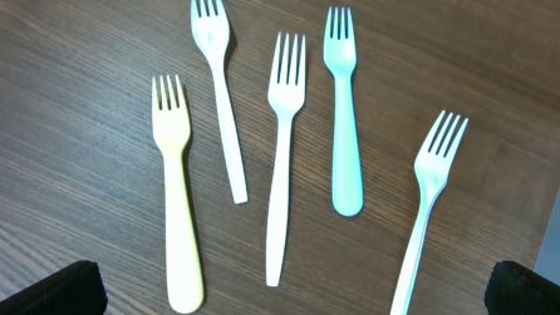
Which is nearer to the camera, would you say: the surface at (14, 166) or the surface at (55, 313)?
surface at (55, 313)

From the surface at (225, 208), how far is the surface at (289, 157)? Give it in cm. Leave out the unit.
5.8

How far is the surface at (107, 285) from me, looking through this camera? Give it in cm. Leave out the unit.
27.2

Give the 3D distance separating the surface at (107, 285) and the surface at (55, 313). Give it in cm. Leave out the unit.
21.0

